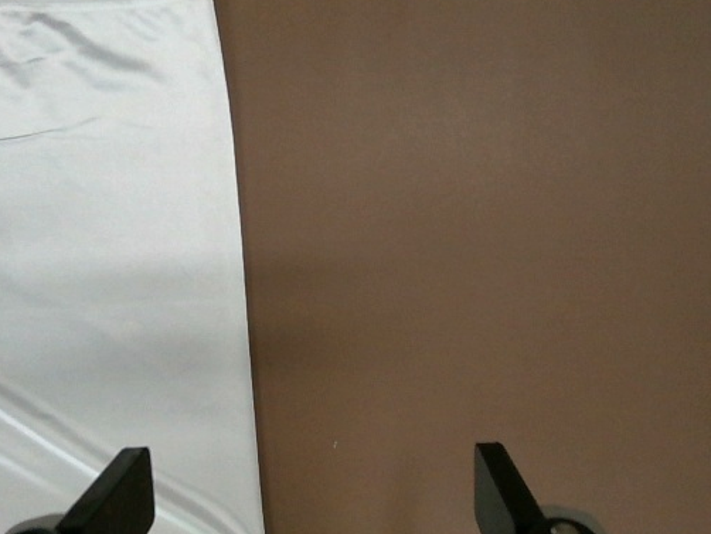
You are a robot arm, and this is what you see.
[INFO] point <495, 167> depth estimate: 0.620 metres.
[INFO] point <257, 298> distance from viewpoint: 0.638 metres.
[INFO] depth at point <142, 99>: 0.599 metres.
